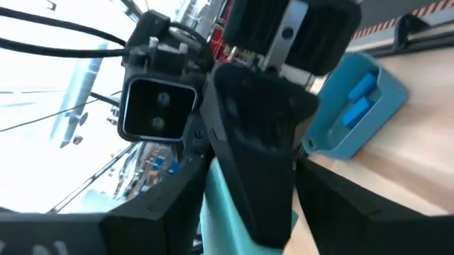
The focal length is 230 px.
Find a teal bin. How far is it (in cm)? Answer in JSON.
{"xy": [331, 134], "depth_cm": 53.4}
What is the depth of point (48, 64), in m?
3.097
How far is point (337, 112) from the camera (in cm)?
52.9
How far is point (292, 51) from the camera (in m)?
0.126
